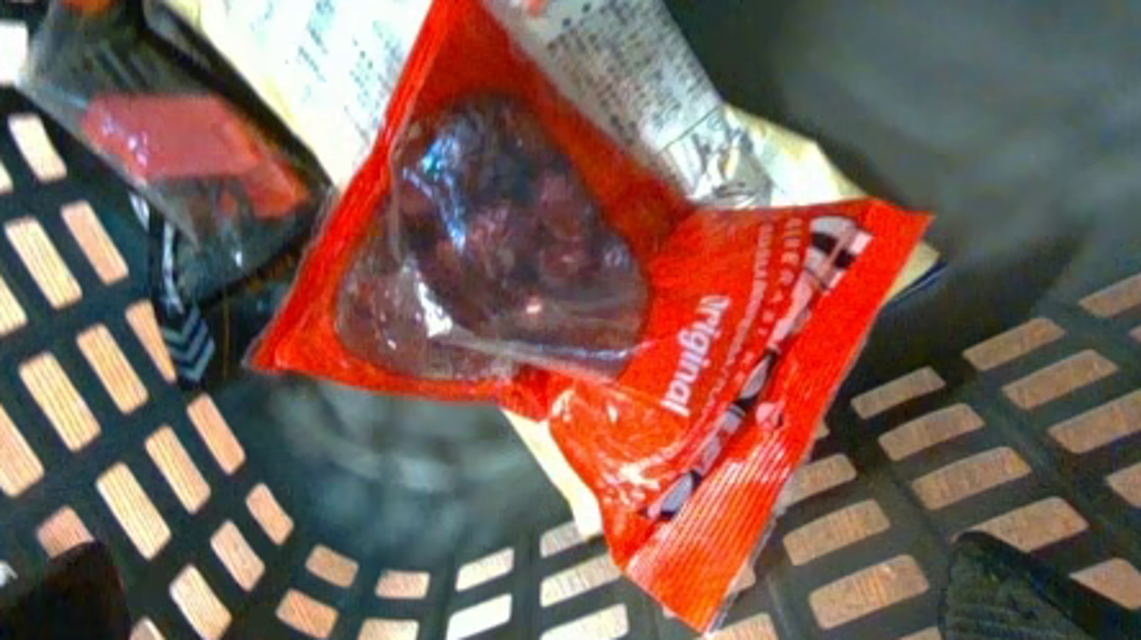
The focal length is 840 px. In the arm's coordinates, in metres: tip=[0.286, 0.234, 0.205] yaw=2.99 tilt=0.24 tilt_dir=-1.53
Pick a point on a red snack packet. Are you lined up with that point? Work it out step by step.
Red snack packet: pixel (522, 284)
Going straight down, the gripper lands at: (554, 343)
Gap right in the picture ≈ -0.008 m
Gap up in the picture ≈ 0.012 m
Picture right, in the arm's axes = (cos(yaw), sin(yaw)) = (cos(2.99), sin(2.99)) = (-0.989, 0.151)
Picture up, in the arm's axes = (-sin(yaw), cos(yaw)) = (-0.151, -0.989)
Move = gap right × picture right + gap up × picture up = -0.008 × (-0.989, 0.151) + 0.012 × (-0.151, -0.989) = (0.006, -0.013) m
New position = tip + move = (0.286, 0.234) + (0.006, -0.013) = (0.292, 0.221) m
Length of the move = √(0.006² + (-0.013)²) = 0.014 m
Lined up (within 0.02 m)? 0.014 < 0.02, so yes
